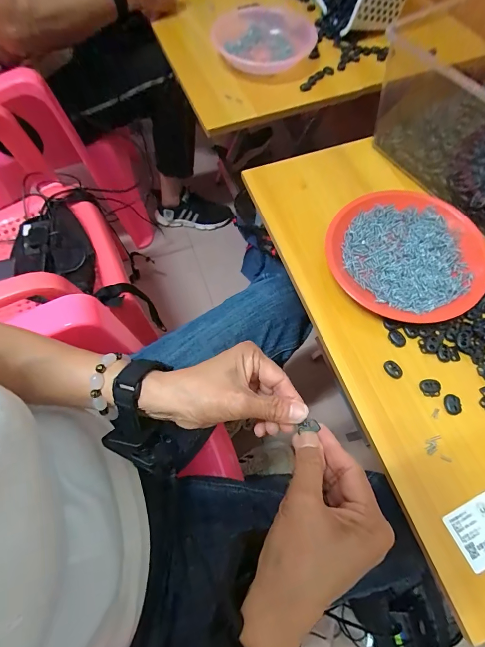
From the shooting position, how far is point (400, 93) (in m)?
0.55

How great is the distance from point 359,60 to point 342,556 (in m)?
0.79

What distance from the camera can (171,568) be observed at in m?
0.36

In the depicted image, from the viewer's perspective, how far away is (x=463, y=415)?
33.2 centimetres

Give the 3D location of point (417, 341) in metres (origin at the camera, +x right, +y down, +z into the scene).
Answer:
(0.207, 0.022, 0.370)

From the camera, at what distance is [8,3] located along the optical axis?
0.51 metres

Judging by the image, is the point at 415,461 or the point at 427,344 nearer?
the point at 415,461

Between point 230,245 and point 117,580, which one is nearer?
point 117,580

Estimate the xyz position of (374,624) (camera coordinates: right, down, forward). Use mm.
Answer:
(250, 568, 581)

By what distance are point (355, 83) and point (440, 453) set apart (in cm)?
64.2

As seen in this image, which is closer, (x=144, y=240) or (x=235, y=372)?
(x=235, y=372)

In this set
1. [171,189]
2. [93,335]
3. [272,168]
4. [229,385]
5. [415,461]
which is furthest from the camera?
[171,189]

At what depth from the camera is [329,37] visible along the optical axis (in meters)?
0.63

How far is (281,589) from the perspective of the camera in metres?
0.18

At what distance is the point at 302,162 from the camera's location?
50.3 cm

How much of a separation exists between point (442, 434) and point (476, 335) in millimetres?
124

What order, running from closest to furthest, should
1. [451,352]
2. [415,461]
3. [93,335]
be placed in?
[415,461]
[451,352]
[93,335]

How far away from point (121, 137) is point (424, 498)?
98.9 centimetres

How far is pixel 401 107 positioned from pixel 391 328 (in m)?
0.38

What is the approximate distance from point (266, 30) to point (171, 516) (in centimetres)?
84.1

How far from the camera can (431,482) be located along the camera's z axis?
0.31m

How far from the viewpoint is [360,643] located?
57.8cm

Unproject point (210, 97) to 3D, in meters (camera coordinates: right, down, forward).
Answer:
(-0.090, -0.642, 0.939)
